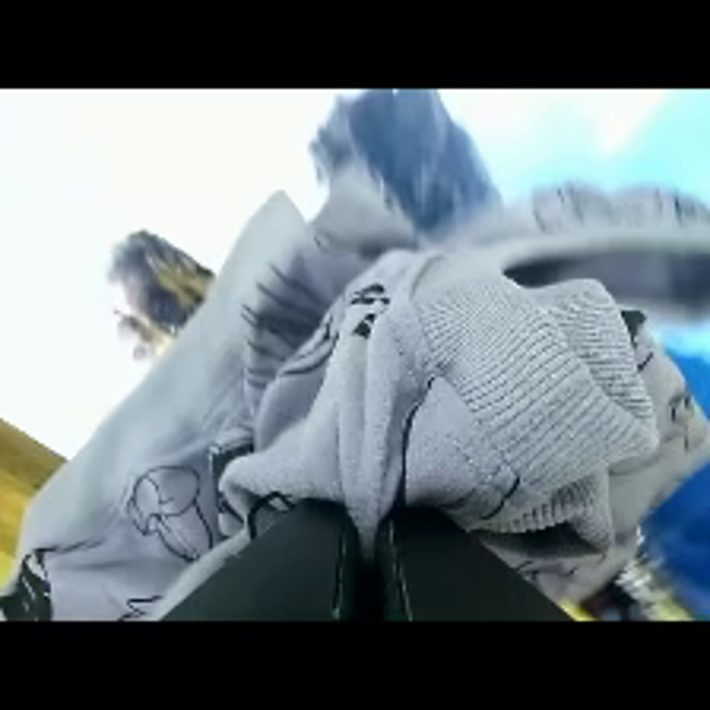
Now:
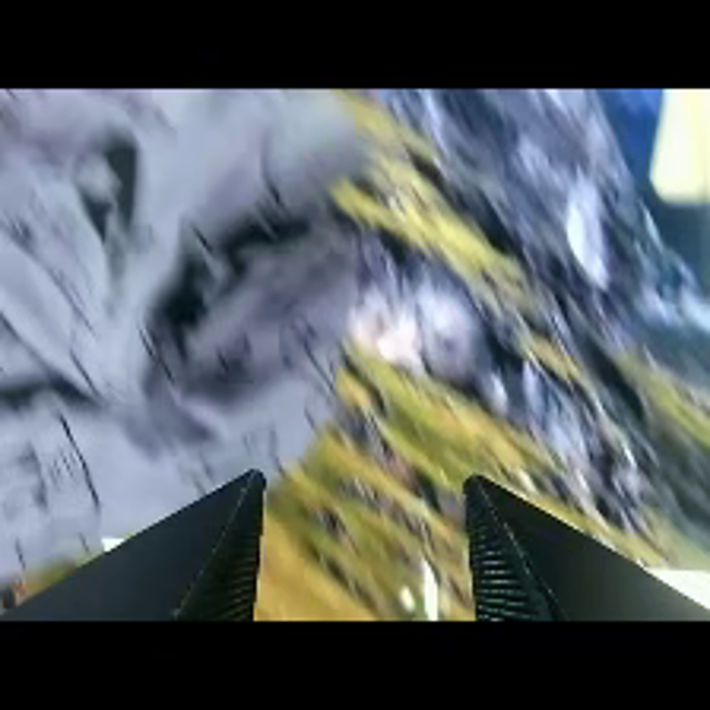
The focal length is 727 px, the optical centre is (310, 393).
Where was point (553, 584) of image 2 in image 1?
on the gripper
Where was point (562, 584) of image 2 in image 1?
on the gripper
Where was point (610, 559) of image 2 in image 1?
on the gripper
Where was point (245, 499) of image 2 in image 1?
on the gripper
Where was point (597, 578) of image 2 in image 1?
on the gripper
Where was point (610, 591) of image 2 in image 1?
on the gripper
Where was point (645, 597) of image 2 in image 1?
on the gripper
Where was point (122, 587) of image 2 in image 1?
on the gripper
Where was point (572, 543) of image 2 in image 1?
on the gripper
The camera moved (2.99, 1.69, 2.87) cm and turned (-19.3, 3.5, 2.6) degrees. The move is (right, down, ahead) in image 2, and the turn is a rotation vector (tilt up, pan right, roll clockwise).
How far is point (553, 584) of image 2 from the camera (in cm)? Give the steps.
In image 1: it moves with the camera, so can't triangulate
Estimated depth ~ 12.4 cm
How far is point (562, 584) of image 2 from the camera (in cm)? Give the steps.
In image 1: it moves with the camera, so can't triangulate
Estimated depth ~ 12.1 cm
